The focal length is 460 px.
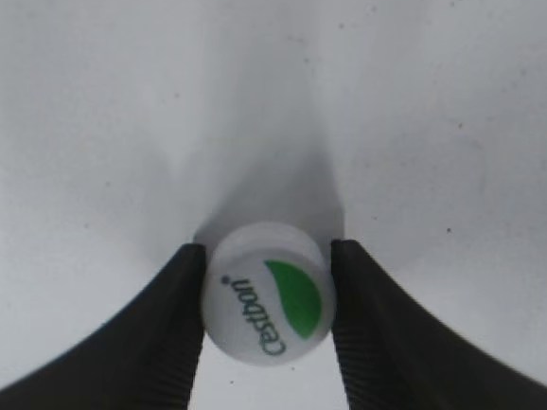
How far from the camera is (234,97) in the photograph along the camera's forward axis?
3.96 inches

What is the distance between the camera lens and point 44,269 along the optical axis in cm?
11.6

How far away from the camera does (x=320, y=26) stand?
0.095 meters

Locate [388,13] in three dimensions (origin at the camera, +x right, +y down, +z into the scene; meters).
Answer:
(0.024, -0.040, 0.095)

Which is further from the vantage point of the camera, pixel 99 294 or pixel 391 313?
pixel 99 294

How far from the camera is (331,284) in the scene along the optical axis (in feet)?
0.354

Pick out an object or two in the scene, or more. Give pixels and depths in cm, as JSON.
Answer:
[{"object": "cap", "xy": [268, 292], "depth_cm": 10.5}]

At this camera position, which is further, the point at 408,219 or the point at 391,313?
the point at 408,219

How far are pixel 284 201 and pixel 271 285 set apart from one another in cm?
2.0

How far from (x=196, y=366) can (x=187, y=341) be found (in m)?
0.014

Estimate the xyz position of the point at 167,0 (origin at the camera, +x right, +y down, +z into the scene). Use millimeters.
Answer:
(-21, -41, 92)

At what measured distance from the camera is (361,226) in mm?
115

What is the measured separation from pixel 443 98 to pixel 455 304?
2.20 inches

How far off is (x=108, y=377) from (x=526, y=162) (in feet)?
0.324

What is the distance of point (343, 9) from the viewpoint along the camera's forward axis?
0.308 ft

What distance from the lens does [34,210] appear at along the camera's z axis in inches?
4.33

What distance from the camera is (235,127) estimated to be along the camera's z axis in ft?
0.339
